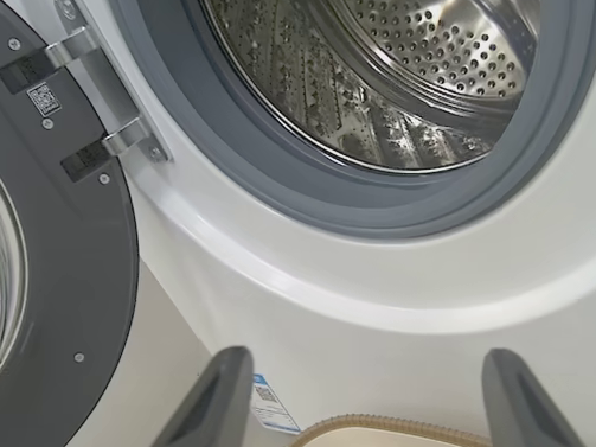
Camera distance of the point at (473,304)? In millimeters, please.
417 mm

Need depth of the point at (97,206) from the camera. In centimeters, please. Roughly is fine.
47 cm

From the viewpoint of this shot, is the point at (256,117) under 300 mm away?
nope

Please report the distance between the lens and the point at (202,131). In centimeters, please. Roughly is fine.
46 cm

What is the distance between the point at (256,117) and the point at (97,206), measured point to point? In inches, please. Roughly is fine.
6 in

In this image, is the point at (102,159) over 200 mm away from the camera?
yep

